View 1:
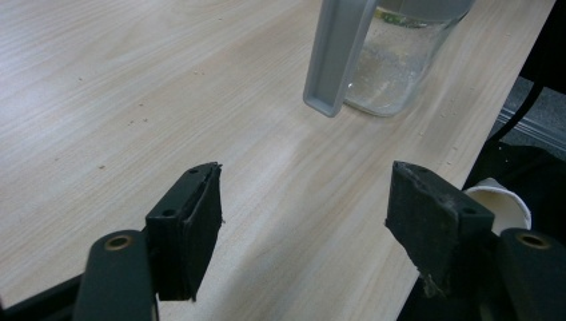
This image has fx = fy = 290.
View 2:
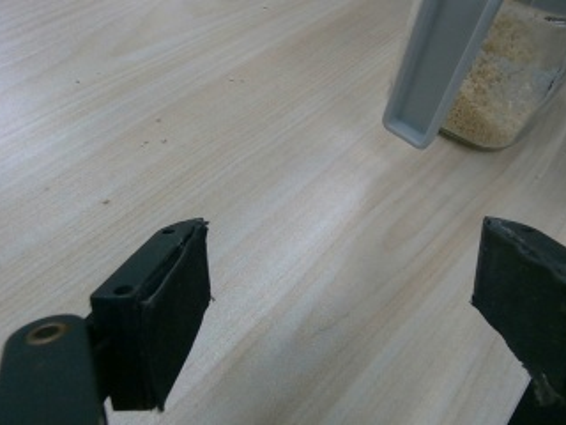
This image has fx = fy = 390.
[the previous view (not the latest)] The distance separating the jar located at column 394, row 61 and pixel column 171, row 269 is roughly 14.9 centimeters.
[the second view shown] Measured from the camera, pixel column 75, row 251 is 14.9 centimeters away.
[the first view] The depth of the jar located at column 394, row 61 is 15.8 centimeters.
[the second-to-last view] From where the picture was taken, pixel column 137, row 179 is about 15.5 centimeters away.
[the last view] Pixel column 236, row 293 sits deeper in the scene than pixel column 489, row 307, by 5.4 centimeters.
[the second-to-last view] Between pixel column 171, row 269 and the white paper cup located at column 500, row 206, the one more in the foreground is pixel column 171, row 269.
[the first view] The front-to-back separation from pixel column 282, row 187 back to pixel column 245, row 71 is 5.0 centimeters.
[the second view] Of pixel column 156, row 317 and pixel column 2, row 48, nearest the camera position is pixel column 156, row 317.
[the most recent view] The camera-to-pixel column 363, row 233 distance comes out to 15.4 centimeters.
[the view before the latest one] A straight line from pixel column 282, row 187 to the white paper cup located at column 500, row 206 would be 16.5 centimeters long.
